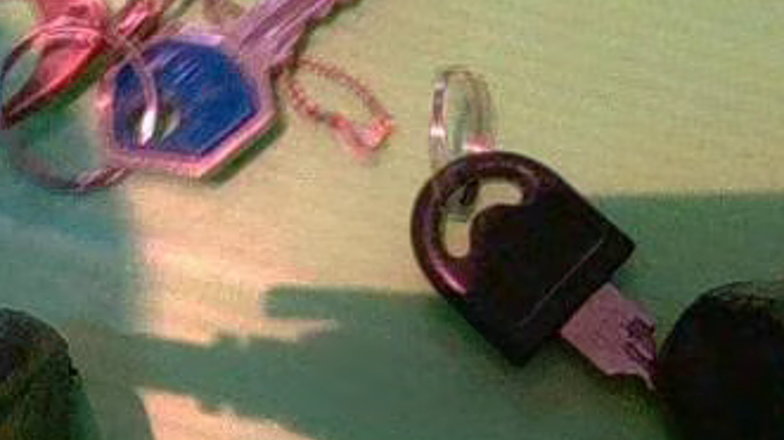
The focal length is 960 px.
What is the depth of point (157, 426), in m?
0.106
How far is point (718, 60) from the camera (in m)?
0.117
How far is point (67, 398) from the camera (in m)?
0.091
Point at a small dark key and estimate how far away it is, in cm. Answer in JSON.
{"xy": [529, 282], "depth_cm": 10.3}
